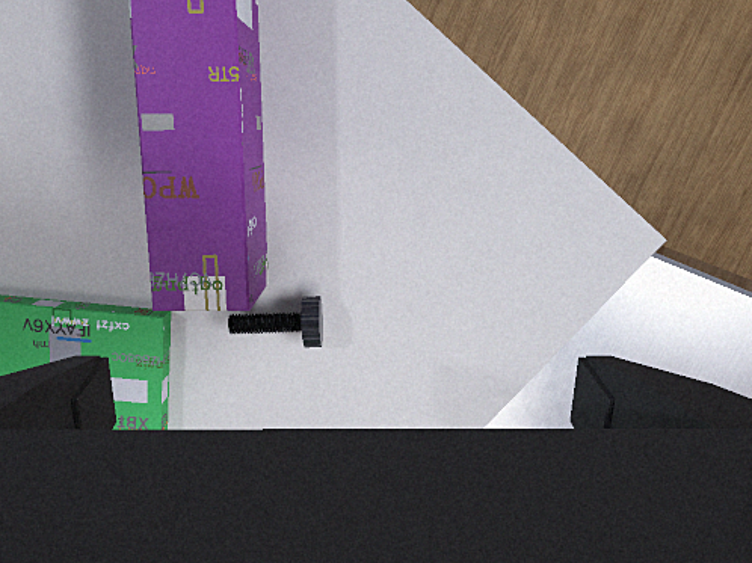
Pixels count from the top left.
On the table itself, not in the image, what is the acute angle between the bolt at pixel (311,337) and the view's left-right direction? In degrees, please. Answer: 2°.
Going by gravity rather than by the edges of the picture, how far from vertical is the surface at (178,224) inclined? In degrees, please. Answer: 90°.
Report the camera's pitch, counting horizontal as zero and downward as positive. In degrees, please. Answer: 78°.
